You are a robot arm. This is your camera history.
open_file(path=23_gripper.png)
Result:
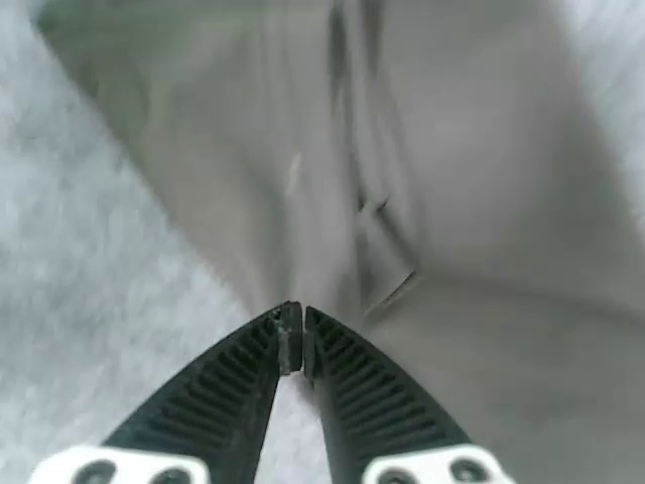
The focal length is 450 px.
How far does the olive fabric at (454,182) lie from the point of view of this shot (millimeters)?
163 mm or so.
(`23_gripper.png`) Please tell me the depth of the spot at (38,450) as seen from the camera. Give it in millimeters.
Approximately 209 mm.
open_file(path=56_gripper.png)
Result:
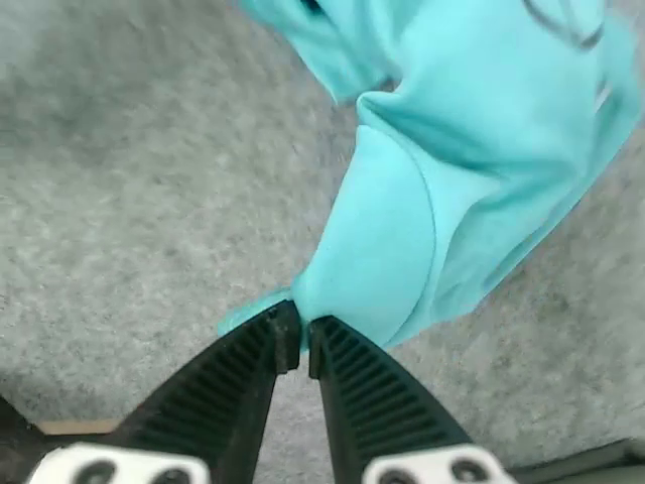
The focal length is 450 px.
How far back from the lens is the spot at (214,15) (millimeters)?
The spot at (214,15) sits about 198 mm away.
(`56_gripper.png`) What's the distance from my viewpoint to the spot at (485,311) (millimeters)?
Around 256 mm.
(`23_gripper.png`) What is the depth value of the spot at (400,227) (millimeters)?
The spot at (400,227) sits about 171 mm away.
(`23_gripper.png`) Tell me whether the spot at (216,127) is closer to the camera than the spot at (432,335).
Yep.
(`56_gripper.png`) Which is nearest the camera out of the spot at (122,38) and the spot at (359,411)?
The spot at (359,411) is closer.
